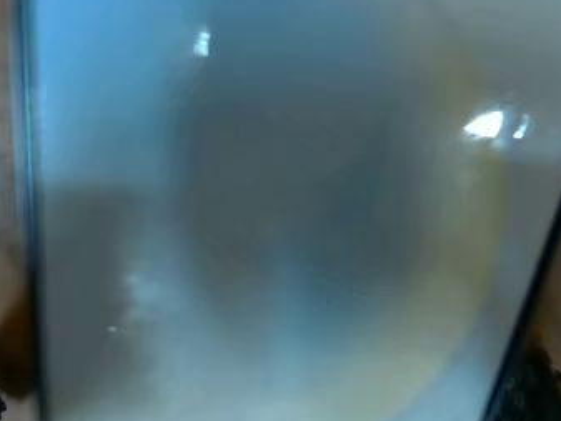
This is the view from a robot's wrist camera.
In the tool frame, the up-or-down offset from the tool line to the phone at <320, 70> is 6 cm up.
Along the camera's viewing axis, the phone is 8 cm out.
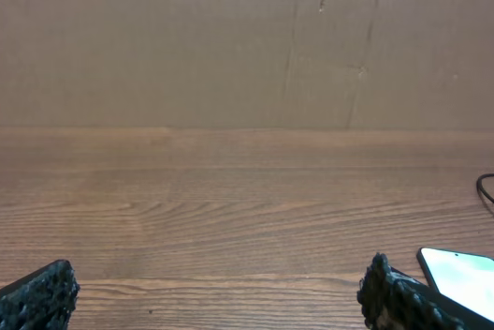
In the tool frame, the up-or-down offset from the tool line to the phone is 16 cm down.
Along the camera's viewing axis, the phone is 30 cm out.
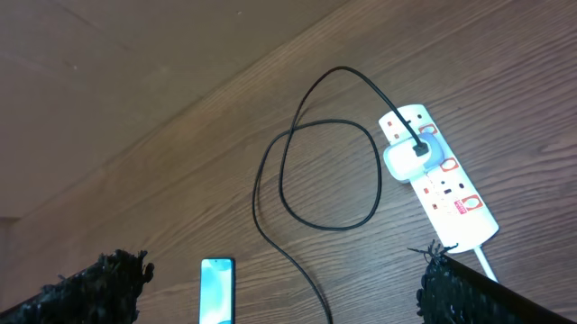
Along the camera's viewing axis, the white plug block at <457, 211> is 36 cm out.
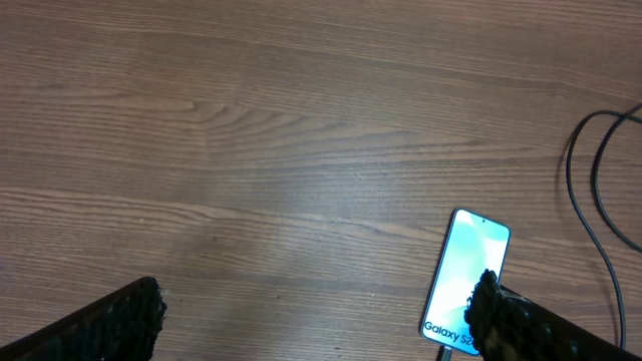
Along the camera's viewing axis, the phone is 40 cm out.
